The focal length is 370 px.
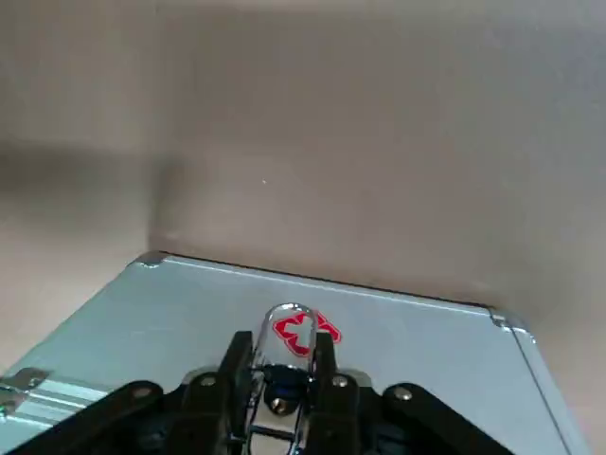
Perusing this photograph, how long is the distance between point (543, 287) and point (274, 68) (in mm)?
198

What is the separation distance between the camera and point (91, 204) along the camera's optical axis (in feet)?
0.810

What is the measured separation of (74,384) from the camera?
5.70 inches

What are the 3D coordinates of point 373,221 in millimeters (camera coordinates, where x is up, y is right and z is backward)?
(7, 40, -216)

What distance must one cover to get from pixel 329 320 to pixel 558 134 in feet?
0.482

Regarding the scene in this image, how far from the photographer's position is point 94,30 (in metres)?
0.196

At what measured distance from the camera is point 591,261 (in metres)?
0.204

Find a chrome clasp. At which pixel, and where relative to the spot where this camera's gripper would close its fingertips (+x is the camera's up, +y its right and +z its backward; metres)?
(289,327), offset (0.005, 0.001, -0.022)

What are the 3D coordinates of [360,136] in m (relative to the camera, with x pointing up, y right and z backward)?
(0.051, 0.030, -0.196)

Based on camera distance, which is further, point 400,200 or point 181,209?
point 181,209

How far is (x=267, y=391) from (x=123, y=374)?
0.065m

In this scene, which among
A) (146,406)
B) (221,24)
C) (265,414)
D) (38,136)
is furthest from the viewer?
(38,136)

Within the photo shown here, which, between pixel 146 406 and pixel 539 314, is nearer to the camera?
pixel 146 406

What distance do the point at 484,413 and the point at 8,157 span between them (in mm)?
312

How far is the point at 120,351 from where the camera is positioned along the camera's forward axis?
0.162 m

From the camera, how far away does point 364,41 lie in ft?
0.576

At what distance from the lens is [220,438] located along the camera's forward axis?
0.094 meters

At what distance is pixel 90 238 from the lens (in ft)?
0.855
